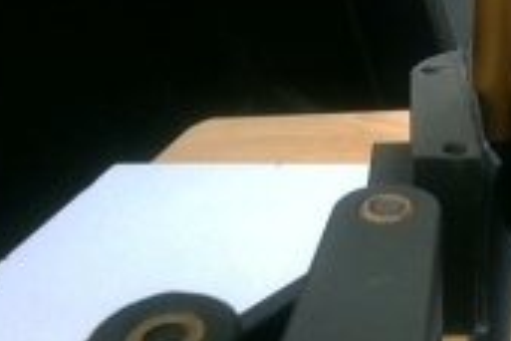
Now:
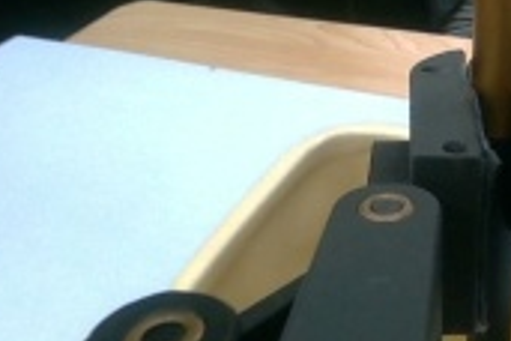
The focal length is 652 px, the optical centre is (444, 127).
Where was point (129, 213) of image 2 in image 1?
[235, 285]
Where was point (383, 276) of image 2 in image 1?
on the gripper
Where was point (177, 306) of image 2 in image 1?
on the gripper
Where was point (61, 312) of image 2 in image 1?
out of view
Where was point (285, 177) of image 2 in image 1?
hidden
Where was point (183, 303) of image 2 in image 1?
on the gripper
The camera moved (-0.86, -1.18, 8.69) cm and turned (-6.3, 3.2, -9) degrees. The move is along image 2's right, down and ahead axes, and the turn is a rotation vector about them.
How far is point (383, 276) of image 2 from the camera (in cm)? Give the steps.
Same point in image 1: it moves with the camera, so can't triangulate
Depth ≈ 6.3 cm
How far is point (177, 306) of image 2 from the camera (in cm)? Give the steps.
Same point in image 1: it moves with the camera, so can't triangulate
Depth ≈ 6.4 cm
